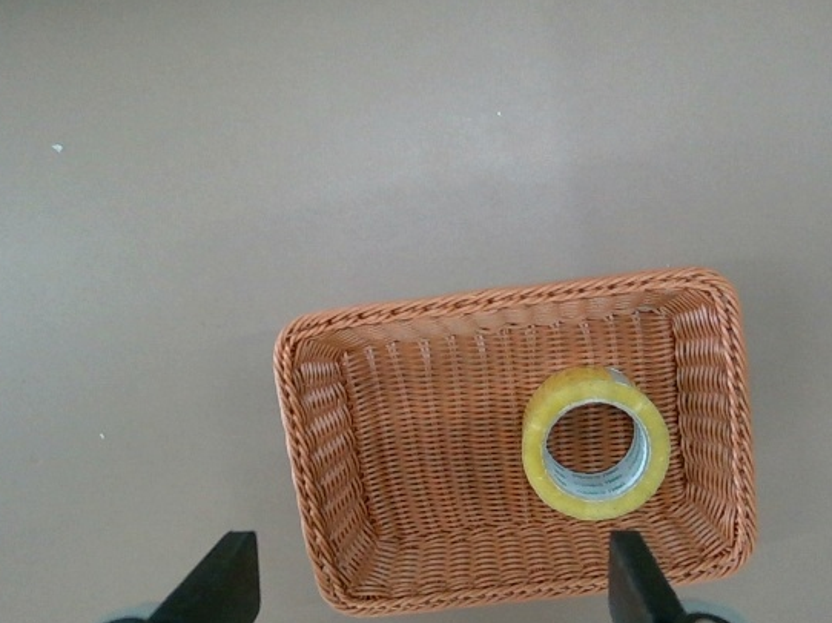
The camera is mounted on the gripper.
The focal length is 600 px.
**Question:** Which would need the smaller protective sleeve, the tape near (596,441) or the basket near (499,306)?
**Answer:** the tape

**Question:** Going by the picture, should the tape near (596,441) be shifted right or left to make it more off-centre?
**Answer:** right

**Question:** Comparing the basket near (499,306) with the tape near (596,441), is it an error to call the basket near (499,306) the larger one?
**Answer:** no

